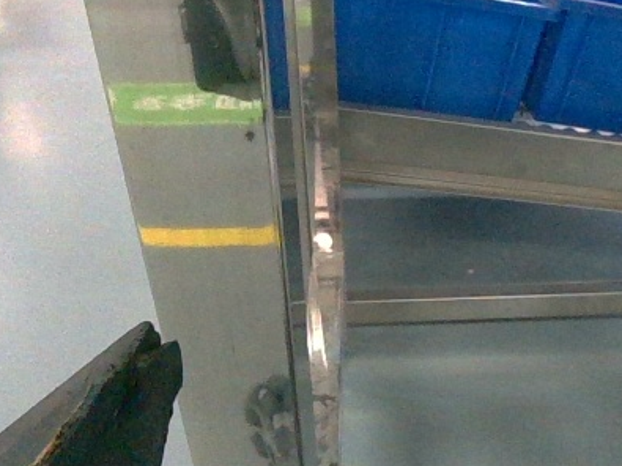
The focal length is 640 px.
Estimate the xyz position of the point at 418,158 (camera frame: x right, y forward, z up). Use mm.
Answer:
(140, 822, 98)

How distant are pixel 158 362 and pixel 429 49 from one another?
75.0 centimetres

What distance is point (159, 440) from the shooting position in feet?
0.331

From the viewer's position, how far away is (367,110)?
0.790m

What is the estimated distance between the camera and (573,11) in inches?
29.32

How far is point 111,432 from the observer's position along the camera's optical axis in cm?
8.5

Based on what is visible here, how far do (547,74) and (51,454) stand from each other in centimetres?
83.3

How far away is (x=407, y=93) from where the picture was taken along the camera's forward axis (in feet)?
2.690

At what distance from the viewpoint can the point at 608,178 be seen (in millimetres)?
834

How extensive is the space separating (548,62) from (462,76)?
0.117 m

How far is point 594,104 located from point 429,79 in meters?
0.233

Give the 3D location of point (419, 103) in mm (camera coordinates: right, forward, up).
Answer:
(143, 827, 173)

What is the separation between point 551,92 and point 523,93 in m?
0.062

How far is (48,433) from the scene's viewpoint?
76 mm

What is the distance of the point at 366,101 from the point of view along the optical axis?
2.725 ft

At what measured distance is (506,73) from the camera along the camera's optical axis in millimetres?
795

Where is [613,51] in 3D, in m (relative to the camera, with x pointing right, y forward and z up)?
(0.389, 0.774, 0.236)
